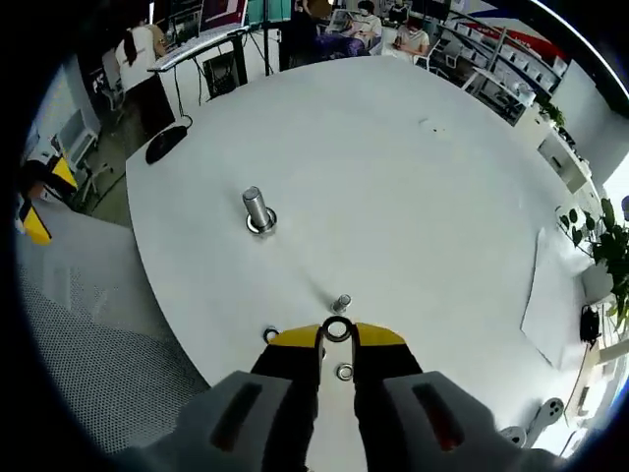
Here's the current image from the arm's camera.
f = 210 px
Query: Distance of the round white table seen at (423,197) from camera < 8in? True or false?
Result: False.
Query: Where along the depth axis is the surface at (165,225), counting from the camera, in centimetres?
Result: About 23.7cm.
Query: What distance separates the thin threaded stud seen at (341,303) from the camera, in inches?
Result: About 6.3in.
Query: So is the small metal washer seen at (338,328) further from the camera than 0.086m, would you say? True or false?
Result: True.
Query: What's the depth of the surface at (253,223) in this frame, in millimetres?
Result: About 228mm.
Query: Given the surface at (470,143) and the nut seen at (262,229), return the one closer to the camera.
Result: The nut seen at (262,229).
